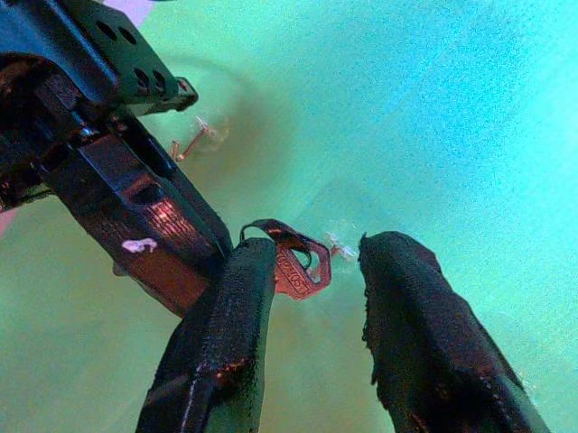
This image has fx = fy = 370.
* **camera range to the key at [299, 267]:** 12 cm
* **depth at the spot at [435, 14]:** 17 cm
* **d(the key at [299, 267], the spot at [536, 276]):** 10 cm
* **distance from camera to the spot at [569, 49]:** 15 cm
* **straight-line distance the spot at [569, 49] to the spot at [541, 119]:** 3 cm
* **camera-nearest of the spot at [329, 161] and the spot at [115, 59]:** The spot at [115, 59]
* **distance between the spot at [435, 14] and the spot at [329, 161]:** 8 cm
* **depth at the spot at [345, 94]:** 18 cm
